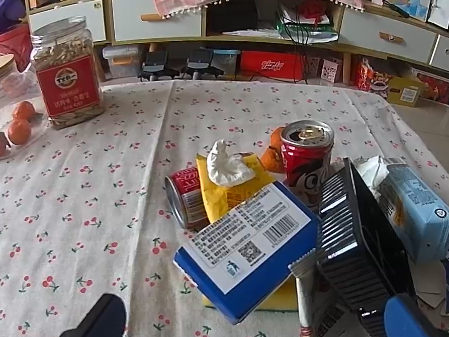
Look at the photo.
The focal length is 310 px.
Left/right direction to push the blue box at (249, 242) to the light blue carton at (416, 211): right.
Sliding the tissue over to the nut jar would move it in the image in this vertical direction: up.
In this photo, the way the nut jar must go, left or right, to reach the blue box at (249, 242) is right.
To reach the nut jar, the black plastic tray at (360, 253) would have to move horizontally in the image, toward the left.
